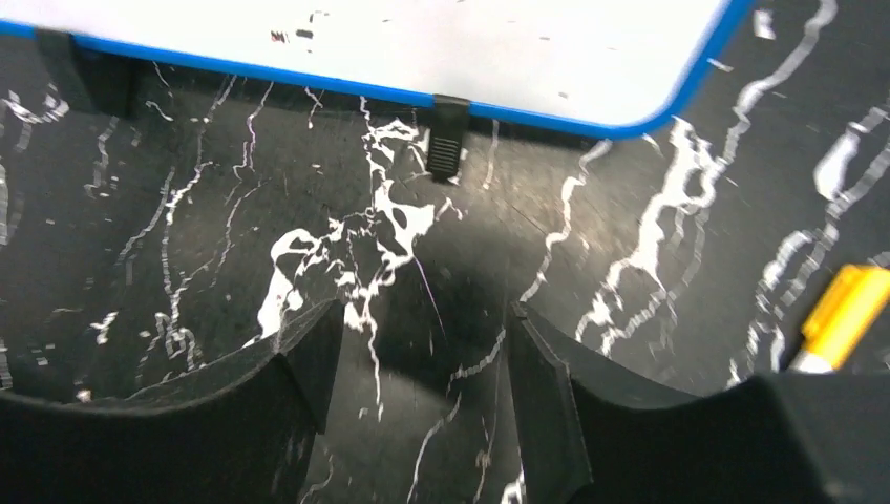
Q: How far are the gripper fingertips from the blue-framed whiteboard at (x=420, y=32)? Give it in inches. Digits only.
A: 3.5
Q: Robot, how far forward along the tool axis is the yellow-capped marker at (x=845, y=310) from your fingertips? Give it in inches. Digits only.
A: 0.5
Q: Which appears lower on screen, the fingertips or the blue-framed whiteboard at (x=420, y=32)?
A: the fingertips
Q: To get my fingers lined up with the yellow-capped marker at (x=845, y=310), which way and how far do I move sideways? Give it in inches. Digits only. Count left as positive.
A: -6.4
